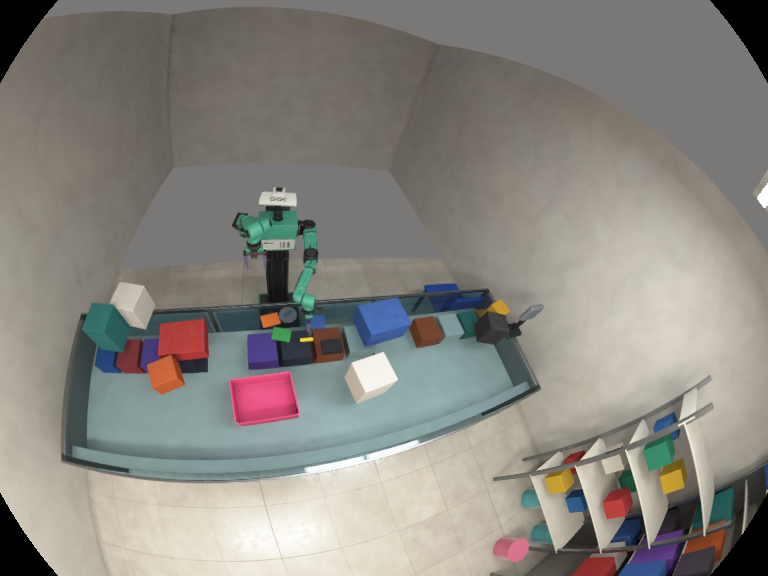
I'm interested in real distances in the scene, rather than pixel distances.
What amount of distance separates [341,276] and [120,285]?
2.392 m

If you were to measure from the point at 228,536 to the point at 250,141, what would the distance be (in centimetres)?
563.5

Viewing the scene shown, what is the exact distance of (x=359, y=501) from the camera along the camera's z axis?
1.659 metres

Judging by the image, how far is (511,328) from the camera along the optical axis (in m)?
2.149

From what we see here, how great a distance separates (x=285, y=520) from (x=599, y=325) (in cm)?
312.3

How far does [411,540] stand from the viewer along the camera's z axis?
149.5 centimetres

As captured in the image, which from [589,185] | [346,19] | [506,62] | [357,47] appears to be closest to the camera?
[589,185]

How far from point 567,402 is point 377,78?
561.3cm

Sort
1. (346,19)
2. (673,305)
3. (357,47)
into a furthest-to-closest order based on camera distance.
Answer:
(357,47)
(346,19)
(673,305)

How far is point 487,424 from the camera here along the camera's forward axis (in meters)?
2.424

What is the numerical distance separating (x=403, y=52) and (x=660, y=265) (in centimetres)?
492.4

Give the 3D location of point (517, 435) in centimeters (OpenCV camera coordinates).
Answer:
(153.0, 169.0, 240.5)

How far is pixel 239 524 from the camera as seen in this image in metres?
1.223

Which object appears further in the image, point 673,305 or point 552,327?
point 552,327

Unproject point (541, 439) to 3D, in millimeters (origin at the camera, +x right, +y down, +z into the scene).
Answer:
(1804, 1735, 2273)

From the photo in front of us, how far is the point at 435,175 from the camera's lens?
3981 mm

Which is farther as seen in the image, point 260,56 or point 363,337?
point 260,56

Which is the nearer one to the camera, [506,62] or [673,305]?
[673,305]

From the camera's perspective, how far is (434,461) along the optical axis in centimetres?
204.8

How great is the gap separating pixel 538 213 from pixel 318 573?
12.828 feet

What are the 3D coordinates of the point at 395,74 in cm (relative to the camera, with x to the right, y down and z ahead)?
(21.2, -392.9, 370.5)

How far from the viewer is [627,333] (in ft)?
4.976

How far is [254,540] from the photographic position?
1.173 meters
